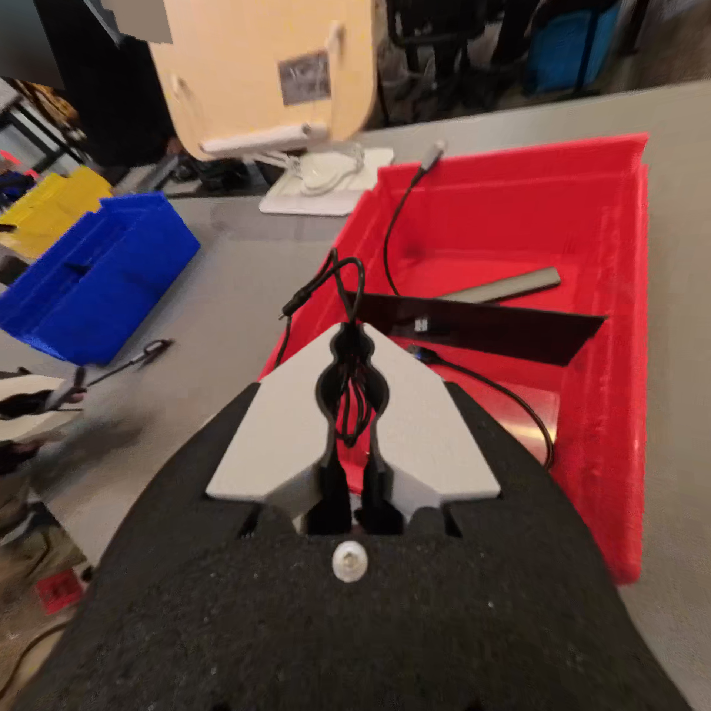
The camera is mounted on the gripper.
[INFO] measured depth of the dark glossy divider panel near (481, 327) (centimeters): 24.2
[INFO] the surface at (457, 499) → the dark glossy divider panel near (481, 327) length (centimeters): 20.3
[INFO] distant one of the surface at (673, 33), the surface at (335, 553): surface at (673, 33)
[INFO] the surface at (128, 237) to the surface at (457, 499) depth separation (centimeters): 39.1
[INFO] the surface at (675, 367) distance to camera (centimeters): 22.3
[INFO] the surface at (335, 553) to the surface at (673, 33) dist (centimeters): 262.3
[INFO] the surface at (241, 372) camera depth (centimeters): 36.8
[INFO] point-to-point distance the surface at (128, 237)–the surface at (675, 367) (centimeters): 65.7
